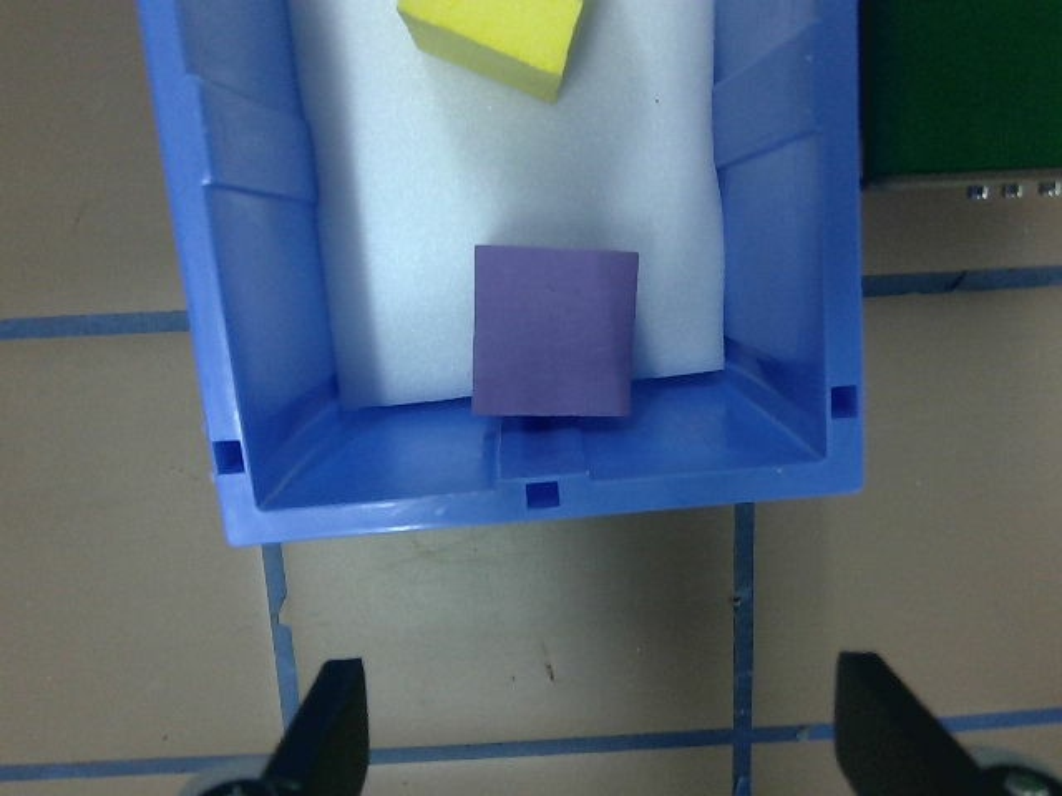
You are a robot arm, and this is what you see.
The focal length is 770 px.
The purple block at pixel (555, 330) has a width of 5.7 cm.
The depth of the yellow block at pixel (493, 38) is 26.1 cm.
